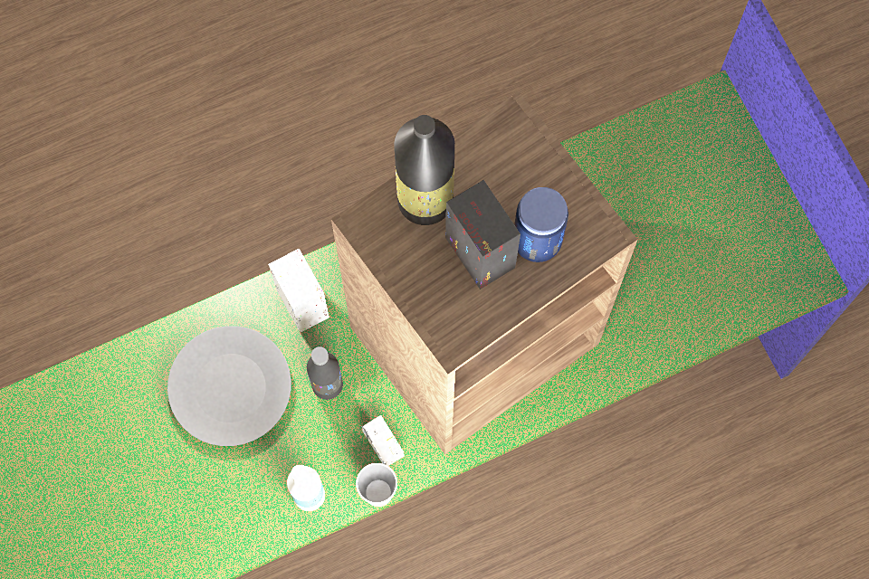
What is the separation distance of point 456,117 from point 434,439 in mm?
1180

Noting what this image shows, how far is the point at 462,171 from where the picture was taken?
2.679m

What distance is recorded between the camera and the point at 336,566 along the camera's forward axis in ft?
12.618

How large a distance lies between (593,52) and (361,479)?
152.4 cm

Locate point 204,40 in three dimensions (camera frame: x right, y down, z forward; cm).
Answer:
(-57.2, -62.0, 421.3)

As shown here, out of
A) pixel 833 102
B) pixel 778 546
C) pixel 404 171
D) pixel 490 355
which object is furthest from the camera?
pixel 833 102

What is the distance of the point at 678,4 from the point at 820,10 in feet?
1.164

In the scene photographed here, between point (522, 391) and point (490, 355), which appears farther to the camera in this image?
point (522, 391)

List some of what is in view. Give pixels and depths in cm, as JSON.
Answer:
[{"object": "bottle", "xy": [424, 169], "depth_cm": 242.5}, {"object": "box", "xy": [299, 290], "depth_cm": 312.0}]

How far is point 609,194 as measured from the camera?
335.9 cm

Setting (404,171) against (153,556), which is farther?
(153,556)

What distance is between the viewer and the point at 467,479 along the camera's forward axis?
12.805 ft

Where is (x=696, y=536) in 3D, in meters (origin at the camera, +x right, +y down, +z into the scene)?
(0.598, 0.562, 3.866)

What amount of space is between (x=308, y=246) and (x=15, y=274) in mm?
699

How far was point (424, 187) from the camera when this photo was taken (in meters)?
2.487

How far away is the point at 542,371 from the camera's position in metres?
3.243

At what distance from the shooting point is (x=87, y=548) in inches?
124.44

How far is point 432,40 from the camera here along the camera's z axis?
421.3 centimetres
